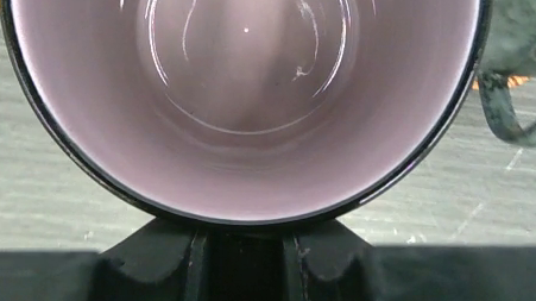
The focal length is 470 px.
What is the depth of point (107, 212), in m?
0.235
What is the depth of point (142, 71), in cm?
12.5
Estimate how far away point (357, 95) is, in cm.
12.2
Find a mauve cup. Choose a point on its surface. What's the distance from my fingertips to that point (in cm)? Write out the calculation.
Where the fingertips would meet: at (247, 175), depth ≈ 14.9 cm
Mauve cup: at (245, 10), depth ≈ 13.4 cm
Forward = object depth - fingertip depth = 13.4 - 14.9 = -1.5 cm
Right of the fingertips ≈ 0.0 cm
Down from the fingertips ≈ -4.9 cm
Total distance = √(forward² + right² + down²) = √((-1.5)² + 0.0² + (-4.9)²) = 5.1 cm
